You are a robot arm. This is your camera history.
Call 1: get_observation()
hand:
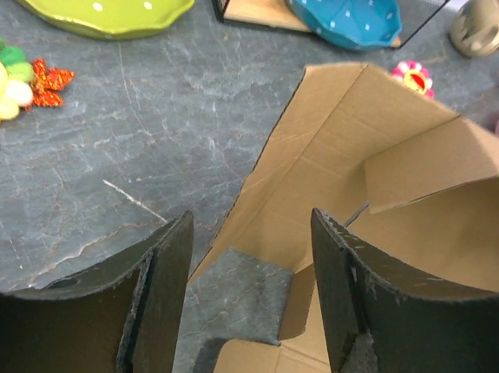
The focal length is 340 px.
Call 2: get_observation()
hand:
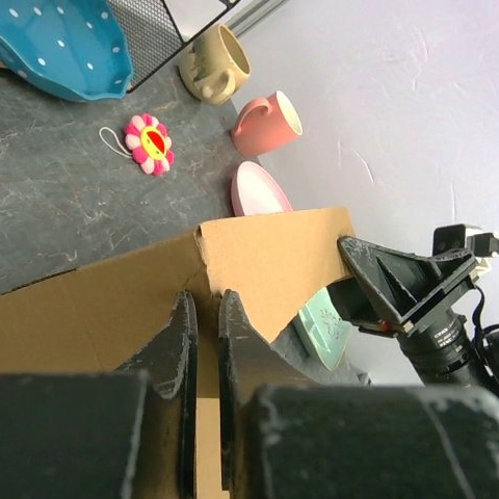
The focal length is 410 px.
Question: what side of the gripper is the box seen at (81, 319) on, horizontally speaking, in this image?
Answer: Left

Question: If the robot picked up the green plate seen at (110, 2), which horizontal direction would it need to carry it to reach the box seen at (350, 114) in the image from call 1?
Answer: Right

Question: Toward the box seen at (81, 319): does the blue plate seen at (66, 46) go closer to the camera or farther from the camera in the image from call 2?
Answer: Closer

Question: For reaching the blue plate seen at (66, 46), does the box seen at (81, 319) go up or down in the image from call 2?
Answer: Up

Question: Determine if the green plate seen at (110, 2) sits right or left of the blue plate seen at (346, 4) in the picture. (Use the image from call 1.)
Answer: Left

